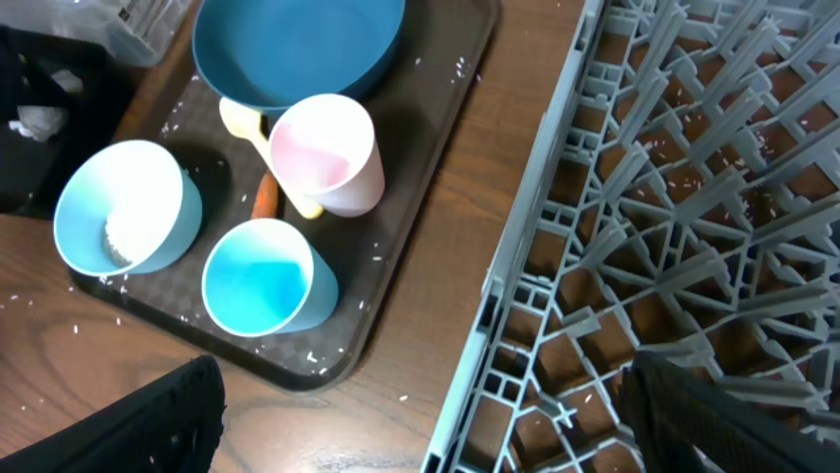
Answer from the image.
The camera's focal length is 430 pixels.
Prompt: Would you need to subtract from the light blue cup near column 133, row 178's x-coordinate to reach the centre's x?
Response: No

Prompt: To slide the light blue cup near column 133, row 178 toward the pink cup near column 322, row 142, which way should I push it, left or right, from the camera's view?
Response: Right

